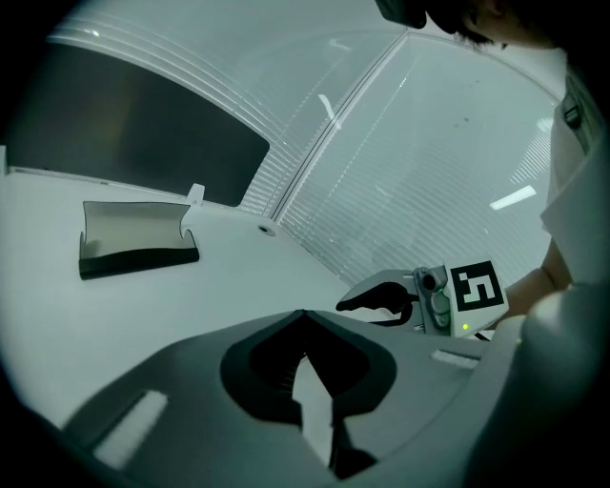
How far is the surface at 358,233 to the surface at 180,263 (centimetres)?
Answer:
51
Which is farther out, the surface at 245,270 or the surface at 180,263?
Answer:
surface at 245,270
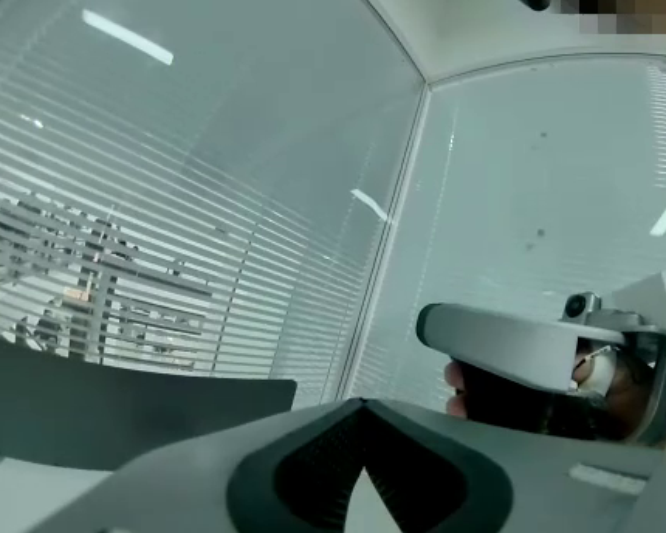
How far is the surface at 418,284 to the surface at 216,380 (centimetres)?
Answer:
57
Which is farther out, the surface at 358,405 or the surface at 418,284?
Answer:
surface at 418,284
